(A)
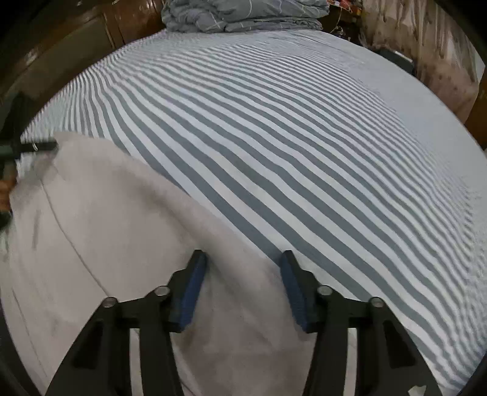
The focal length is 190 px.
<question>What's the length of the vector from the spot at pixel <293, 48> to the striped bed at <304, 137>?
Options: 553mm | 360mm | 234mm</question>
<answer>360mm</answer>
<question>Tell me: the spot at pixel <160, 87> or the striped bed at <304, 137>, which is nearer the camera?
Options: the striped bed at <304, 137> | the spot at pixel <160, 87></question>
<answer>the striped bed at <304, 137></answer>
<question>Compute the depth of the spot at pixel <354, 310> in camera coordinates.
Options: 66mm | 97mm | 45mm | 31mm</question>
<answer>66mm</answer>
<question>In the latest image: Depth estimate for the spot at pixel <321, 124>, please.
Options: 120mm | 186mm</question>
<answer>186mm</answer>
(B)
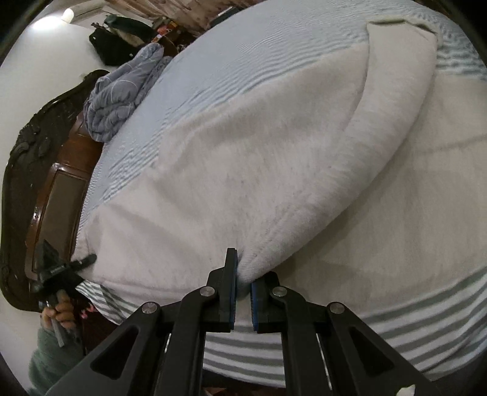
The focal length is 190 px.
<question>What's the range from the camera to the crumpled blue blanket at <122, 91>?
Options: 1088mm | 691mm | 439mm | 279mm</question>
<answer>691mm</answer>
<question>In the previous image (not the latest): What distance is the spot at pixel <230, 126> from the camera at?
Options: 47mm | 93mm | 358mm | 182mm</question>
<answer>182mm</answer>
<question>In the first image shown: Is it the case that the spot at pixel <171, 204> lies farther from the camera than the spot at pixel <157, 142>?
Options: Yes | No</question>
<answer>No</answer>
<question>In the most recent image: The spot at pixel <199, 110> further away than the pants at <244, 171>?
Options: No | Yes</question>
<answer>Yes</answer>
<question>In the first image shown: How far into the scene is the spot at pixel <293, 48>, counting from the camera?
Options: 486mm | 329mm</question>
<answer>329mm</answer>
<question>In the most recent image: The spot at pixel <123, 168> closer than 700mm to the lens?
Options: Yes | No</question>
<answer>Yes</answer>
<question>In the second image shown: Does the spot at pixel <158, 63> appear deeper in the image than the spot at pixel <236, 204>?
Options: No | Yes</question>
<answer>Yes</answer>
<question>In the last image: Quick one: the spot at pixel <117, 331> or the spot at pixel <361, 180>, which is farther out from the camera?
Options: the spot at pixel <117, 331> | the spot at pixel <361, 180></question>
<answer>the spot at pixel <361, 180></answer>
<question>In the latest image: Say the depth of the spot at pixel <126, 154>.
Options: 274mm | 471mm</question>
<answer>471mm</answer>
